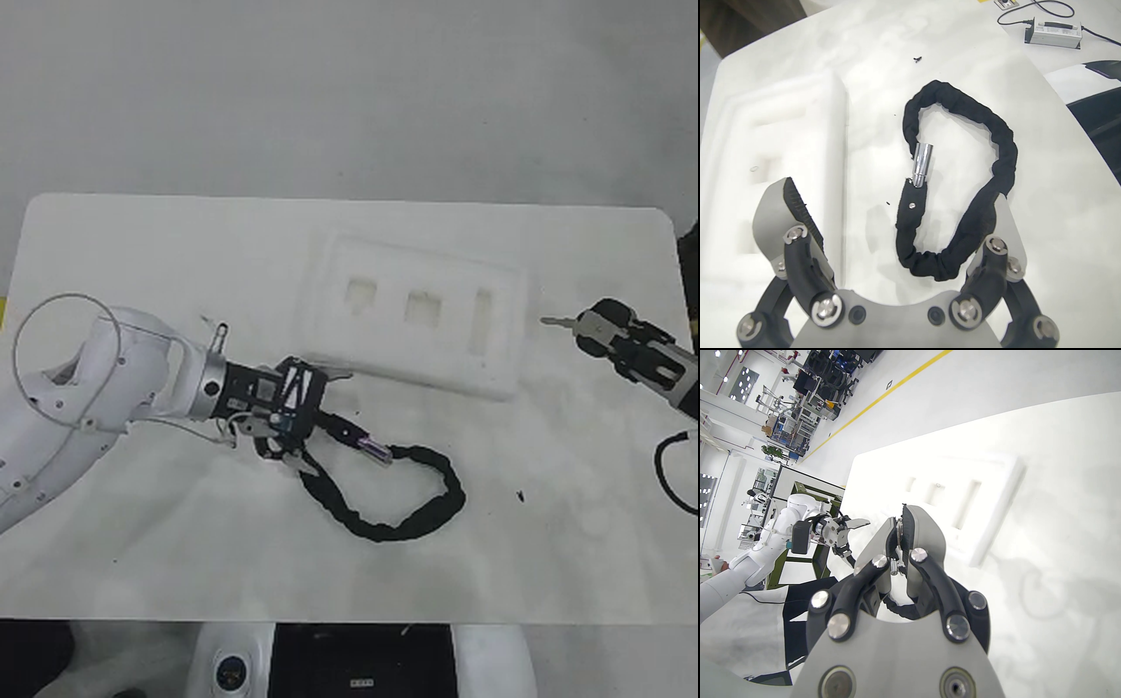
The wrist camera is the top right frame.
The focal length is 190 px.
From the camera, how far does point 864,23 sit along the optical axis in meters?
0.37

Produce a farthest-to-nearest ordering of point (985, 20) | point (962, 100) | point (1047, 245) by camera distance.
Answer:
point (985, 20), point (962, 100), point (1047, 245)

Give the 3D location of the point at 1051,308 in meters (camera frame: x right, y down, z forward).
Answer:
(0.133, 0.125, 0.162)

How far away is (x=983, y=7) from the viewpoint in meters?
0.34

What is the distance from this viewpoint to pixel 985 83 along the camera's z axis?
277 mm

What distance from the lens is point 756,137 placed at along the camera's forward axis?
0.831ft

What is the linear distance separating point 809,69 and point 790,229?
0.38 meters

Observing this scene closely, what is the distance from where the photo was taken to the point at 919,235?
0.669 ft

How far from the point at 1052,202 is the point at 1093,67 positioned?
25.23 inches

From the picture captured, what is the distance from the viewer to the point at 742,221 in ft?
0.68

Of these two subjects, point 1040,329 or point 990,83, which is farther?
point 990,83

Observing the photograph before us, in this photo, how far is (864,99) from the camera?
0.30 meters

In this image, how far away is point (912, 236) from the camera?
0.18 m

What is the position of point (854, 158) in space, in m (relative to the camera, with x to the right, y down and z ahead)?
(-0.079, -0.022, 0.257)

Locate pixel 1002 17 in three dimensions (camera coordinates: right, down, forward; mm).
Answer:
(558, -936, 1126)

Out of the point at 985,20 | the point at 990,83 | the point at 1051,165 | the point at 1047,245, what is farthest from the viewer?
the point at 985,20

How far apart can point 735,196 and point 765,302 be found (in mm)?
237

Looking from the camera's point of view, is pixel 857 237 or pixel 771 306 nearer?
pixel 771 306

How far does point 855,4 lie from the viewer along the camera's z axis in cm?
40.4

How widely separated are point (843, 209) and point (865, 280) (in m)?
0.09

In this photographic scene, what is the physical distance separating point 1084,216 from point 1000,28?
12.54 inches

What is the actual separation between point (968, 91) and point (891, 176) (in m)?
0.17

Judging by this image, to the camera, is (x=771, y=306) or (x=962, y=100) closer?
(x=771, y=306)
